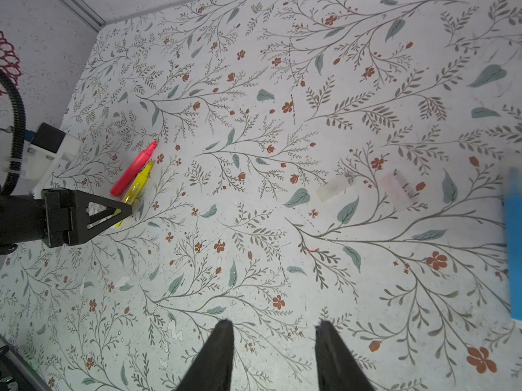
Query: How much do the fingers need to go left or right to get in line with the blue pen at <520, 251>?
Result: From here, 20.0cm to the right.
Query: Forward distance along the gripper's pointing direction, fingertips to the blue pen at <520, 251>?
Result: Close to 8.9cm.
